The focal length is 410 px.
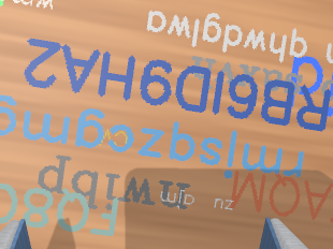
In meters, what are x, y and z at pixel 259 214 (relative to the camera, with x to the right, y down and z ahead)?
(0.034, 0.033, 0.146)

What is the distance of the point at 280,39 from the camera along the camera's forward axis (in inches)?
5.90

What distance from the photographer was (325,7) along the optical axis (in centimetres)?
15.3

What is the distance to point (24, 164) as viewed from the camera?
0.135m

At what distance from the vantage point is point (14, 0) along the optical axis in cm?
13.7

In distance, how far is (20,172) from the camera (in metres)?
0.135

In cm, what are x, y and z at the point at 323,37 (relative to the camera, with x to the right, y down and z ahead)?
(5.7, -3.1, 15.2)

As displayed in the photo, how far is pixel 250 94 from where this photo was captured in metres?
0.147

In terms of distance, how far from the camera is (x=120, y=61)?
0.141 metres

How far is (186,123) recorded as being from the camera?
144 mm

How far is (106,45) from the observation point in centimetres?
14.1
